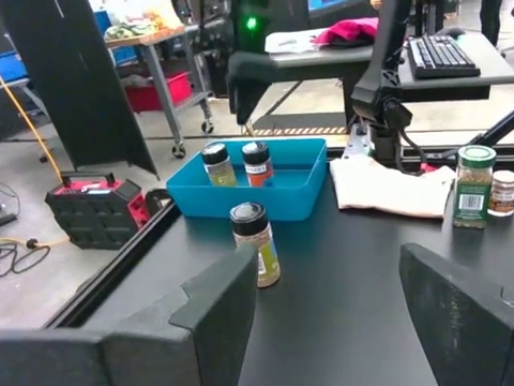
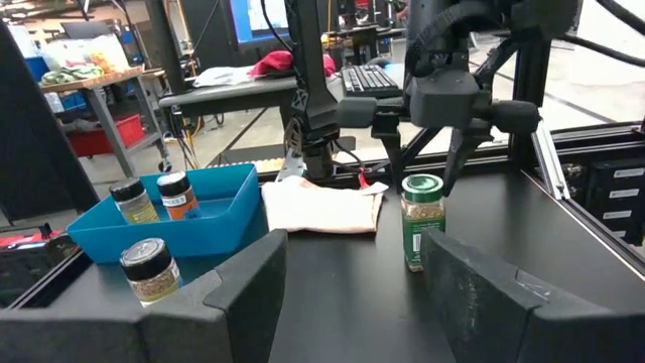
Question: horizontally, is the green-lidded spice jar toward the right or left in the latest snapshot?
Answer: right

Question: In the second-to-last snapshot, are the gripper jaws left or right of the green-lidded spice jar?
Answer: left

